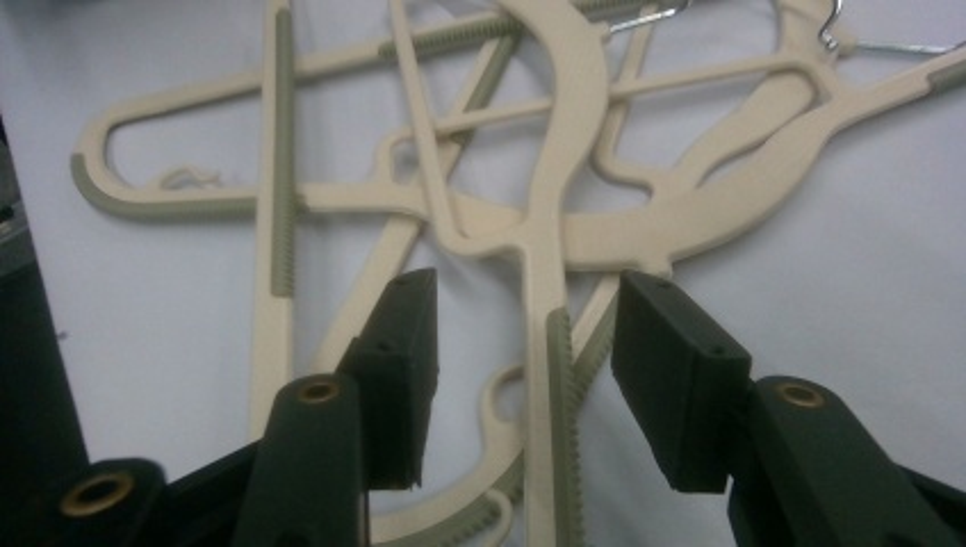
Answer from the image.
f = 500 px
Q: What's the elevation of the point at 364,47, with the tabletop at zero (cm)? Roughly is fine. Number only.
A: 0
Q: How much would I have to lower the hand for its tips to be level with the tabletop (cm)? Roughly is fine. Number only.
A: 3
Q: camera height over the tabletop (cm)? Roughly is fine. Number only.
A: 13
